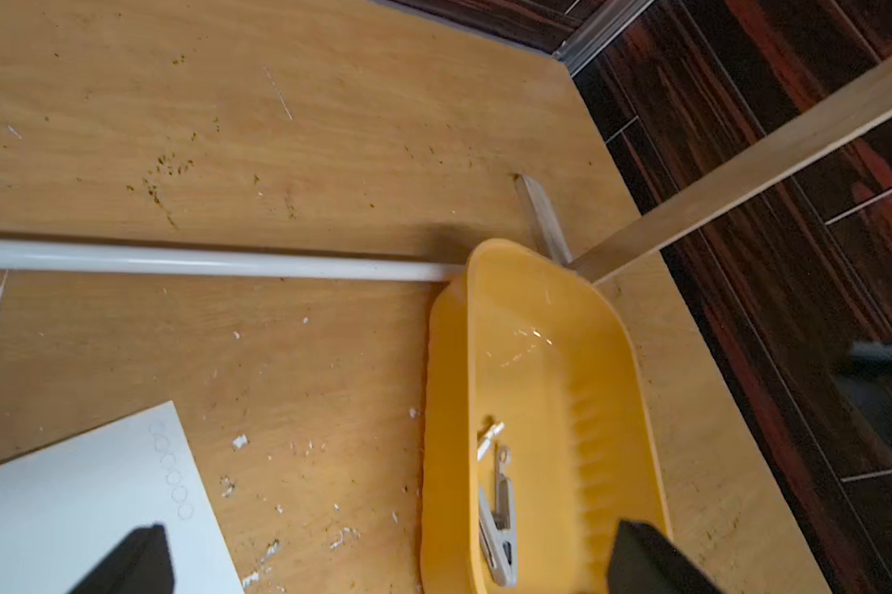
In this image, the depth of the yellow tray at (531, 358) is roughly 438 millimetres.
The left/right gap between the gripper fingers and the yellow tray at (531, 358) measures 122 millimetres to the right.
